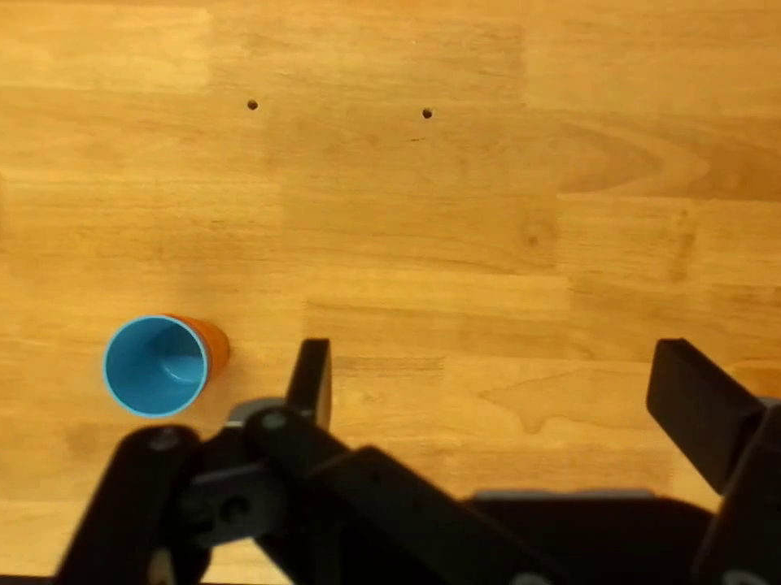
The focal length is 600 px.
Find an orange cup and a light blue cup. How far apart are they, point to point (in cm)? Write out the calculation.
Orange cup: at (218, 344), depth ≈ 52.0 cm
Light blue cup: at (150, 370), depth ≈ 53.5 cm
Difference in the image plane ≈ 6.9 cm
Depth difference = 53.5 - 52.0 = 1.5 cm
Straight-line distance = √(difference in the image plane² + depth difference²) = √(6.9² + 1.5²) = 7.1 cm
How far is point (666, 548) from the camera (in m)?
0.085
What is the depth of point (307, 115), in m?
0.545
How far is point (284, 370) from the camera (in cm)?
55.2
